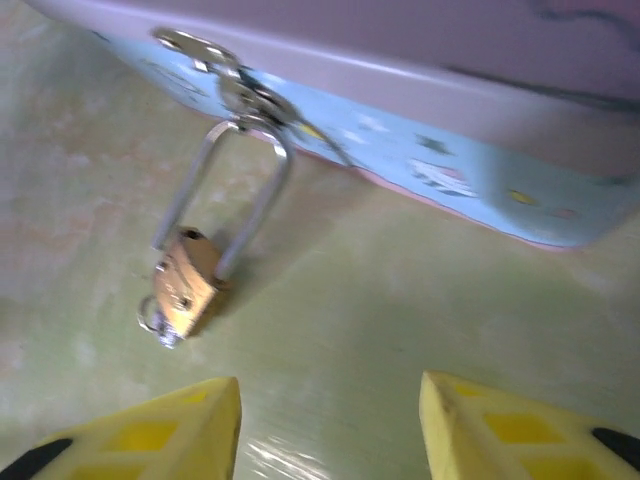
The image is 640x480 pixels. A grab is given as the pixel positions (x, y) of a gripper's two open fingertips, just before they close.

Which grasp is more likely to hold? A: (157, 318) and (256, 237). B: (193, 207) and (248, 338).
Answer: B

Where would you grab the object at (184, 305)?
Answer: [[162, 216], [251, 365]]

